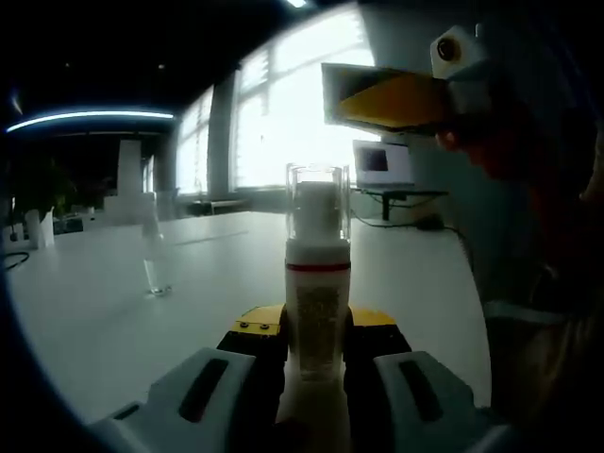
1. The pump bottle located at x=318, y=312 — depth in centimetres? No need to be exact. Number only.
8
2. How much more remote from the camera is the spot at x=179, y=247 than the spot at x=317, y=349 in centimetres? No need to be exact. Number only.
31
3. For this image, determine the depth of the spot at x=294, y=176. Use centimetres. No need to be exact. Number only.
8
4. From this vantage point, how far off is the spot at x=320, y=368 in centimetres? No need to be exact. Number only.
9
